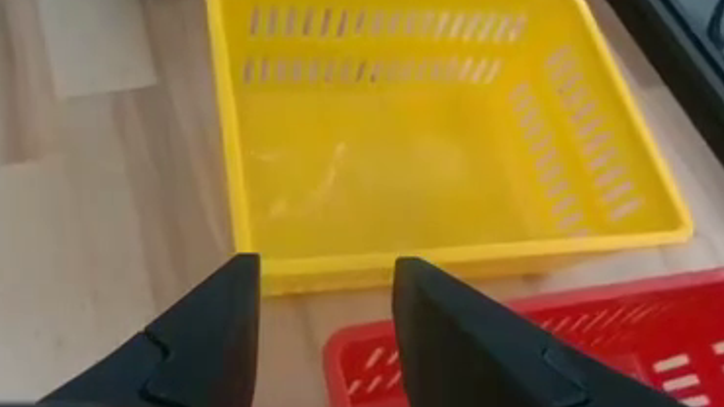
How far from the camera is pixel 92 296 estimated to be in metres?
0.210

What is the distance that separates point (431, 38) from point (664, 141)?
0.137 m

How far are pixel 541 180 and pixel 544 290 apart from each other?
0.046 meters

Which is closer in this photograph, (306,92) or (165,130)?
(165,130)

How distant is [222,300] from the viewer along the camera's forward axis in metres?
0.083

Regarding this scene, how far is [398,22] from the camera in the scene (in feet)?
0.833

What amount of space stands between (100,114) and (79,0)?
61 millimetres

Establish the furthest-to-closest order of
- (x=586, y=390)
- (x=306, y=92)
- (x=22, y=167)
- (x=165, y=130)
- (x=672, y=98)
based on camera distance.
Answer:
(x=672, y=98), (x=306, y=92), (x=165, y=130), (x=22, y=167), (x=586, y=390)

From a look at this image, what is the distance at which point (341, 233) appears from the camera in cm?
24.7

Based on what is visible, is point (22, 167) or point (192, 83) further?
point (192, 83)

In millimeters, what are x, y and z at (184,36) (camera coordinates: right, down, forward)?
(-79, -74, 270)

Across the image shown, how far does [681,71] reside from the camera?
1.108ft

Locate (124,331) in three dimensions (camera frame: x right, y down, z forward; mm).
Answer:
(-81, 43, 209)

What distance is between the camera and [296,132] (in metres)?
0.263

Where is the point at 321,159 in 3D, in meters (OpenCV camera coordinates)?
(-0.017, -0.018, 0.261)

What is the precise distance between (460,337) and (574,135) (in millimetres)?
201

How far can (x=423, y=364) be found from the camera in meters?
0.094

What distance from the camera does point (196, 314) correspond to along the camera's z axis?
7.8 cm

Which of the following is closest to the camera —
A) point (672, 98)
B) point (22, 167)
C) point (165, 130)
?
point (22, 167)

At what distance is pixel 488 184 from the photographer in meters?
0.280

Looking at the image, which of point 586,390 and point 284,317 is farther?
point 284,317

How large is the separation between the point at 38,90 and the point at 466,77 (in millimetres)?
184

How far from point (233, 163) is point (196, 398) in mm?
133
